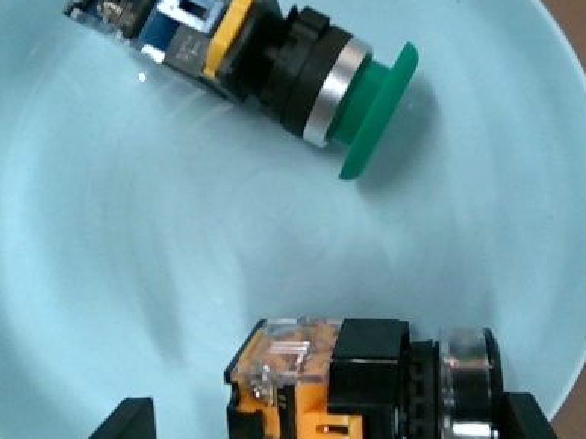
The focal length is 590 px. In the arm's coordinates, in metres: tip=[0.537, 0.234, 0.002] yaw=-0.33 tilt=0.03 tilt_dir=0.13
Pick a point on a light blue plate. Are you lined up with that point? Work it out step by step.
Light blue plate: pixel (111, 217)
Spot straight below the gripper: (332, 407)
Gap right in the picture ~ -0.063 m
Gap up in the picture ~ 0.054 m
Picture right, in the arm's axes = (cos(yaw), sin(yaw)) = (cos(-0.33), sin(-0.33)) = (0.946, -0.324)
Picture up, in the arm's axes = (-sin(yaw), cos(yaw)) = (0.324, 0.946)
Move = gap right * picture right + gap up * picture up = -0.063 * (0.946, -0.324) + 0.054 * (0.324, 0.946) = (-0.042, 0.071) m
Goal = tip + move = (0.537, 0.234) + (-0.042, 0.071) = (0.495, 0.305) m
Length of the move = sqrt((-0.042)**2 + 0.071**2) = 0.082 m
Lined up (within 0.02 m)? 0.082 >= 0.02, so no
